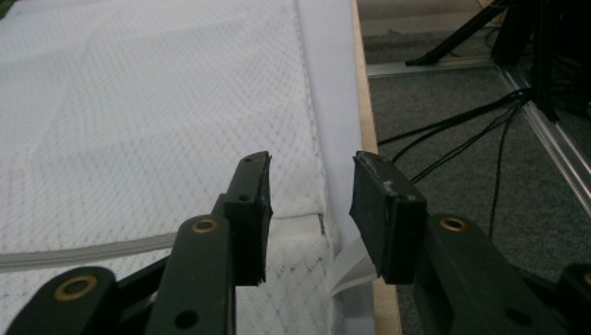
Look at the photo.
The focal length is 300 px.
point <494, 92> depth (from camera)	114 centimeters.
the zipper at <84, 251> depth (from camera)	15 centimeters.
point <459, 235> depth (from camera)	7 centimeters.
point <474, 126> depth (from camera)	106 centimeters.
point <154, 212> depth (from camera)	16 centimeters.
point <384, 247> depth (from camera)	8 centimeters.
